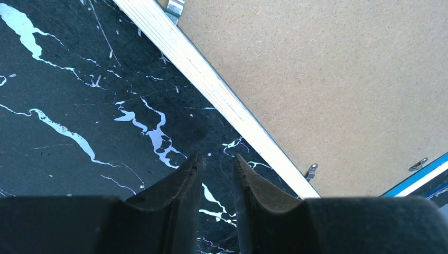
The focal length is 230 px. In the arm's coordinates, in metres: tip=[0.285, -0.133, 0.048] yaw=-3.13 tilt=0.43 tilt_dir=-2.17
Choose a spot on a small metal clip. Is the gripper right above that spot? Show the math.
Small metal clip: at (417, 166)
Where the gripper would land: (206, 132)
Gap right in the image ≈ 0.234 m
Gap up in the image ≈ -0.072 m
Image right, in the arm's axes = (cos(yaw), sin(yaw)) = (cos(-3.13), sin(-3.13)) = (-1.000, -0.012)
Image up, in the arm's axes = (-sin(yaw), cos(yaw)) = (0.012, -1.000)
Move = gap right × image right + gap up × image up = 0.234 × (-1.000, -0.012) + (-0.072) × (0.012, -1.000) = (-0.235, 0.069) m
Target = tip + move = (0.285, -0.133) + (-0.235, 0.069) = (0.050, -0.064) m
Length of the move = √((-0.235)² + 0.069²) = 0.245 m
Lined up (within 0.02 m)? 0.245 ≥ 0.02, so no
